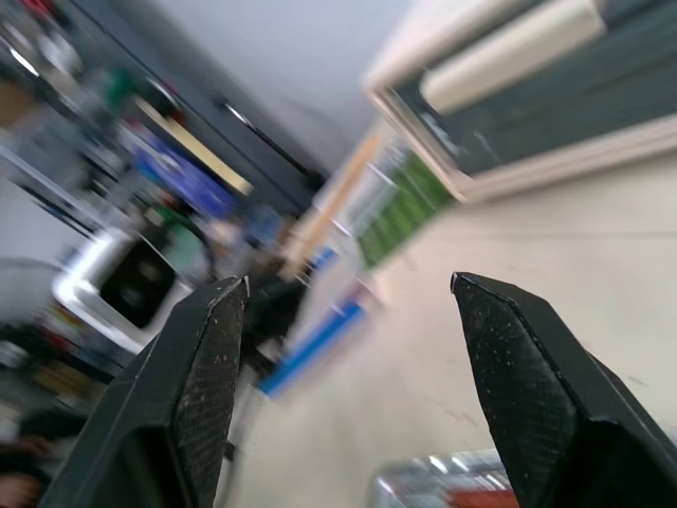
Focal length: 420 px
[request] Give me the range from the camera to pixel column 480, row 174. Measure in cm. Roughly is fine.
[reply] It's 43 centimetres away.
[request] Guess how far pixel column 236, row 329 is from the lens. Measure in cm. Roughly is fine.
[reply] Maybe 9 centimetres.
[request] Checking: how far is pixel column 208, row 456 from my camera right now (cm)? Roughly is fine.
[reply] Its depth is about 7 centimetres.
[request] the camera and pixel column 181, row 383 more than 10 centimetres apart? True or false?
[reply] False
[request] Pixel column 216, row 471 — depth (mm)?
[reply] That's 73 millimetres.
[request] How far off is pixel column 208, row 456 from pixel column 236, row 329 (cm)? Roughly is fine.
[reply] Roughly 3 centimetres.
